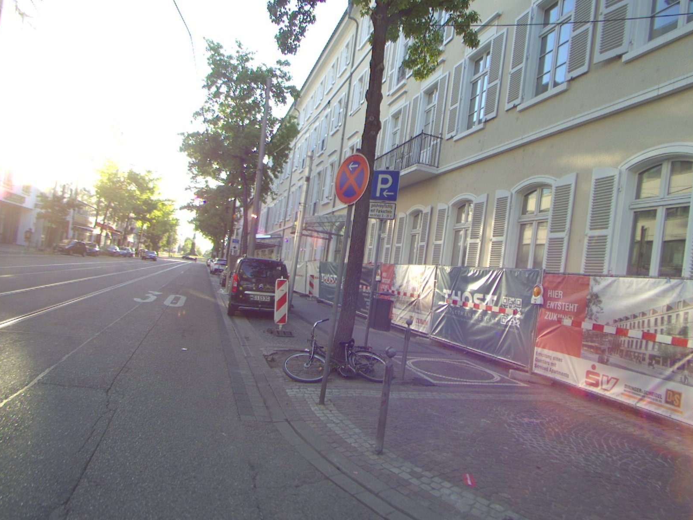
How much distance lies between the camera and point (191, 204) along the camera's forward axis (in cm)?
5607

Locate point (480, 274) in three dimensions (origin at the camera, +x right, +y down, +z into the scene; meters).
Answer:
(2.98, 0.32, 9.54)

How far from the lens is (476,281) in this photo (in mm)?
9598

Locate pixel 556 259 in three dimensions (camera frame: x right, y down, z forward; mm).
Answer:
(4085, 2, 8339)

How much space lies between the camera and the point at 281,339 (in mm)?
9792

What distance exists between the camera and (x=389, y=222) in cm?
823

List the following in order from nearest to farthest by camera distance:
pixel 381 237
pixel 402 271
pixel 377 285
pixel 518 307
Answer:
pixel 518 307, pixel 402 271, pixel 377 285, pixel 381 237

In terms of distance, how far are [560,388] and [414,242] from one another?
7.76 metres

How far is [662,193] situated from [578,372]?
9.94 ft

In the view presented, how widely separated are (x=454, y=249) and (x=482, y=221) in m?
1.69

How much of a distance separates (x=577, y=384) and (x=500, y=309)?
2276 mm

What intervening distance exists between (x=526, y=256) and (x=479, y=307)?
5.01 ft

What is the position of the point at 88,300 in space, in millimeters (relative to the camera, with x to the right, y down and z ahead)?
(-7251, 1096, 11923)

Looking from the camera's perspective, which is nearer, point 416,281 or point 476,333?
point 476,333

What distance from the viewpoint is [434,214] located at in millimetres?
13156

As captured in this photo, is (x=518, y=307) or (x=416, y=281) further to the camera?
(x=416, y=281)

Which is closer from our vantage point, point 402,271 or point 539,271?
point 539,271

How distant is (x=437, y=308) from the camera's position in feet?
35.7

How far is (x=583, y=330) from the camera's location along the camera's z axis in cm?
691

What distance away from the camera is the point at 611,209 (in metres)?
7.35

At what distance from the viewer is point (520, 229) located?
31.9 ft

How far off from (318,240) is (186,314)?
468 inches

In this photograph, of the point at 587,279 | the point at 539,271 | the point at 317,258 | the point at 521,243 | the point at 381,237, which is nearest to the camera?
the point at 587,279
